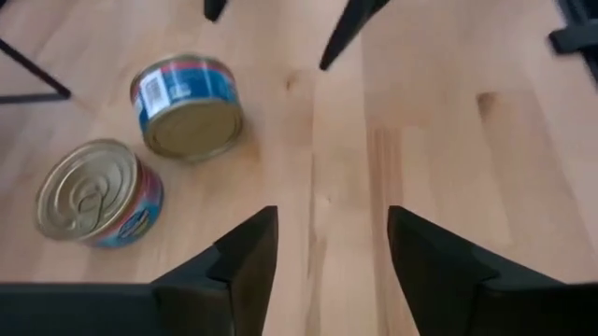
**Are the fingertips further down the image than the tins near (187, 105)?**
yes

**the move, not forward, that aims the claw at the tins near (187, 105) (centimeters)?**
left 9.0; up 2.6

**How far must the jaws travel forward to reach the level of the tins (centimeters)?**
11.7

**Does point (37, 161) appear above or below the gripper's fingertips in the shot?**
above

